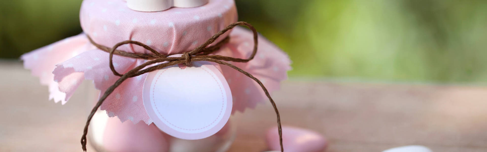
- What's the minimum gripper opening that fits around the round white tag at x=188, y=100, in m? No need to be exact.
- 0.03 m
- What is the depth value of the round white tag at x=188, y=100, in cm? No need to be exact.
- 19 cm
